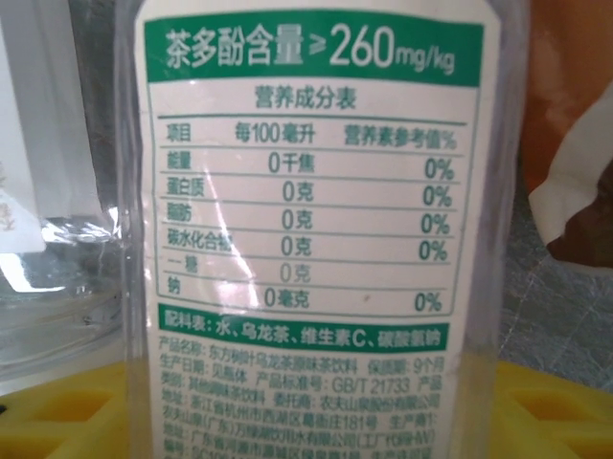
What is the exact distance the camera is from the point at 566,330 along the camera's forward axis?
0.360 feet

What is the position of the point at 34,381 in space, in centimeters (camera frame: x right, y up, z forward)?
(-8.9, -5.0, 12.0)

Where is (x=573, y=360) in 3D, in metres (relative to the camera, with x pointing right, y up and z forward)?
(0.079, -0.040, 0.111)

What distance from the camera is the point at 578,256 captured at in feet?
0.22

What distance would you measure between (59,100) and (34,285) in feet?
0.19

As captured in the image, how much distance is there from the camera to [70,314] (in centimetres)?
11.6

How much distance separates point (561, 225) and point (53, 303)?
137 millimetres

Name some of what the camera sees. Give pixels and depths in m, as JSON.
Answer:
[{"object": "green-labelled bottle", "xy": [306, 191], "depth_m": 0.052}]

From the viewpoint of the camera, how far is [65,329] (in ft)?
0.38

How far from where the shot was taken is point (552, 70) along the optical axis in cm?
6.2

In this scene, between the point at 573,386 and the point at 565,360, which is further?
the point at 565,360

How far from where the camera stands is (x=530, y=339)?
111 millimetres

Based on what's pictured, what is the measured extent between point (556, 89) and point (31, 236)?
0.297ft

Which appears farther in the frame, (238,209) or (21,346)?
(21,346)

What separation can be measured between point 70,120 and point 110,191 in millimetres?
23

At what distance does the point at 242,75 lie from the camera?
0.167 ft

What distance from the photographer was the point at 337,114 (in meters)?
0.05
